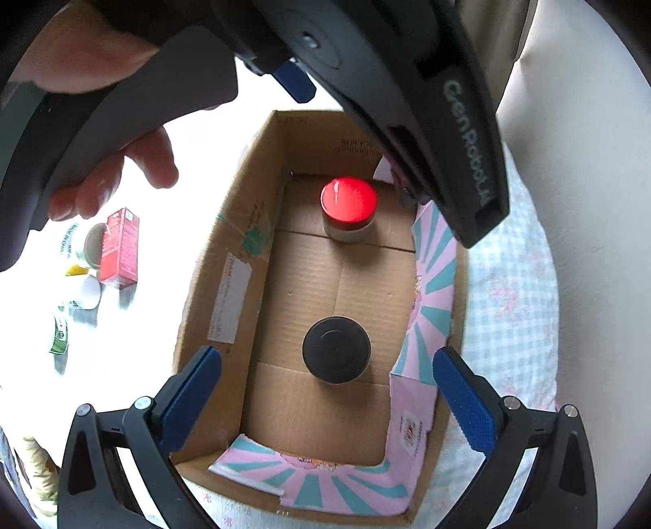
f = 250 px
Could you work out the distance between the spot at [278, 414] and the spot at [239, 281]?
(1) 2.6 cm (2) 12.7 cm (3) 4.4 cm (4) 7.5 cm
2
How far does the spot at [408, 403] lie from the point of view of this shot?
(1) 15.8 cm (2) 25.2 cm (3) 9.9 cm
1
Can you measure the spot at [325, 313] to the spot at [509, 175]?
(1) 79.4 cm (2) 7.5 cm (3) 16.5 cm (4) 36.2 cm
4
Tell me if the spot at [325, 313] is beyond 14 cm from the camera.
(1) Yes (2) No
1
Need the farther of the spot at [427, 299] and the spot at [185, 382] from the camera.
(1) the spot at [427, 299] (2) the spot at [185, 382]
1
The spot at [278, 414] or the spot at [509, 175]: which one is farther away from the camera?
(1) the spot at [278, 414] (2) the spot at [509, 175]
2
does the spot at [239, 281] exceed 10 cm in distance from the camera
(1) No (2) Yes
2
